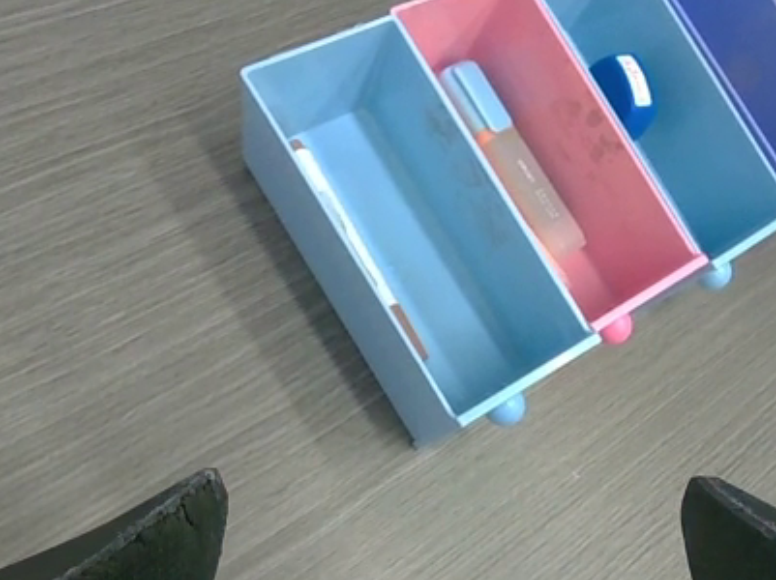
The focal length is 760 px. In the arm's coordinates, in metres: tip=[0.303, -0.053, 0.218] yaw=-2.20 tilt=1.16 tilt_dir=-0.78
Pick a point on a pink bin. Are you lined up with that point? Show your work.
Pink bin: pixel (490, 22)
Going straight down, the gripper lands at: (317, 549)
Gap right in the image ≈ 0.067 m
Gap up in the image ≈ 0.259 m
Image right, in the arm's axes = (cos(yaw), sin(yaw)) = (cos(-2.20), sin(-2.20)) = (-0.589, -0.808)
Image up, in the arm's axes = (-sin(yaw), cos(yaw)) = (0.808, -0.589)
Move = gap right · image right + gap up · image up = 0.067 · (-0.589, -0.808) + 0.259 · (0.808, -0.589) = (0.170, -0.207) m
Target = tip + move = (0.303, -0.053) + (0.170, -0.207) = (0.473, -0.260) m
Length of the move = √(0.170² + (-0.207)²) = 0.268 m
Lined up (within 0.02 m)? 0.268 ≥ 0.02, so no
